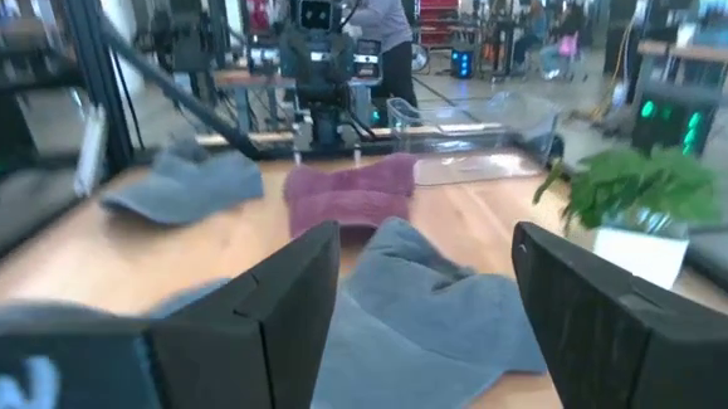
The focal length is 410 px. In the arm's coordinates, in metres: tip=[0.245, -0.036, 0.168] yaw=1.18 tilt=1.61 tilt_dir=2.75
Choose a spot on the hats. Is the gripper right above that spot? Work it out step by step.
Hats: at (353, 193)
Going straight down, the gripper lands: below the picture
Offset right in the picture: about -0.058 m
Offset up in the picture: about 0.364 m
Picture right, in the arm's axes = (cos(yaw), sin(yaw)) = (cos(1.18), sin(1.18)) = (0.381, 0.925)
Picture up, in the arm's axes = (-sin(yaw), cos(yaw)) = (-0.925, 0.381)
Move = offset right * picture right + offset up * picture up = -0.058 * (0.381, 0.925) + 0.364 * (-0.925, 0.381) = (-0.359, 0.085) m
Target = tip + move = (0.245, -0.036) + (-0.359, 0.085) = (-0.114, 0.049) m
Length of the move = sqrt((-0.359)^2 + 0.085^2) = 0.369 m
Lined up (within 0.02 m)? 0.369 >= 0.02, so no
